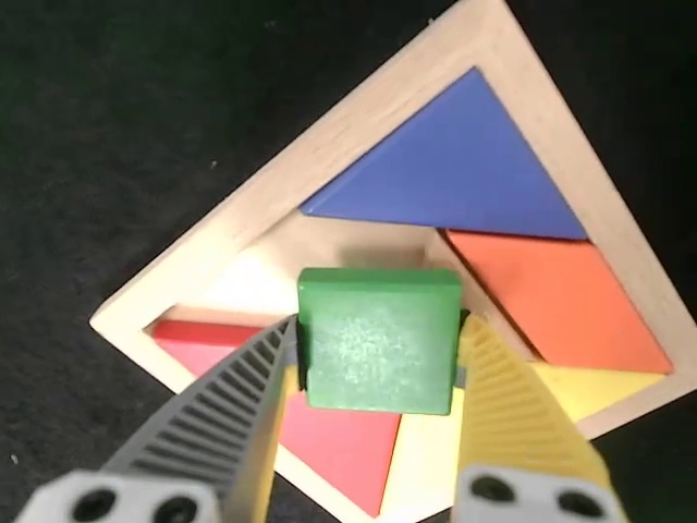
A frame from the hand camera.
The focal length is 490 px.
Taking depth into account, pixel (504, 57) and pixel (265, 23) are 4.8 centimeters apart.
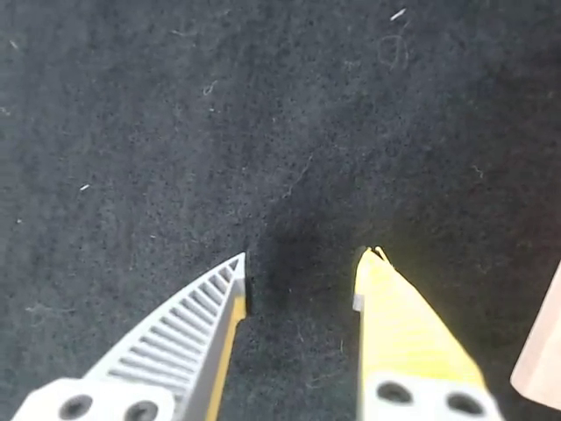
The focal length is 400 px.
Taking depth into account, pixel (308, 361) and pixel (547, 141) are 10.5 centimeters apart.
